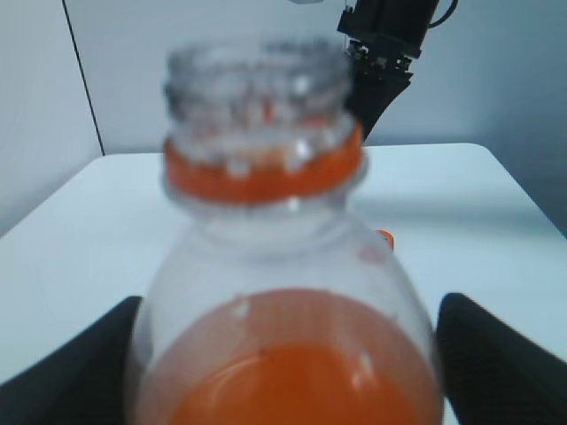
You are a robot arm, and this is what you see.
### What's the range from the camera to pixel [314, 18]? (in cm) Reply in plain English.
Close to 61.1 cm.

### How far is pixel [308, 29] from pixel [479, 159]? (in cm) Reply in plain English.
Looks like 29.6 cm.

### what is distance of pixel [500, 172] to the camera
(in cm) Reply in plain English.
I'd say 55.2 cm.

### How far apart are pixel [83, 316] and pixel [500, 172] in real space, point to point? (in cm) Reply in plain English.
Estimated: 49.4 cm.

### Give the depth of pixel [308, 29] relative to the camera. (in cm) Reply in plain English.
Roughly 61.8 cm.

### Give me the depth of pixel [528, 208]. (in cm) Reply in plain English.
Its depth is about 46.7 cm.

